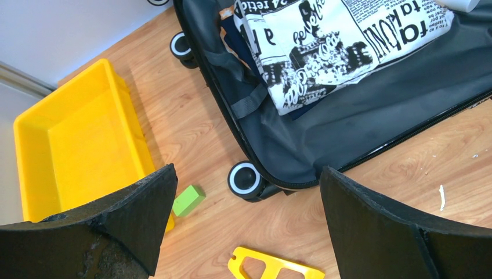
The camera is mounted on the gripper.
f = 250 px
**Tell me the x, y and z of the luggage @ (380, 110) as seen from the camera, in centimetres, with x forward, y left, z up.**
(32.1, -16.7, 4.0)

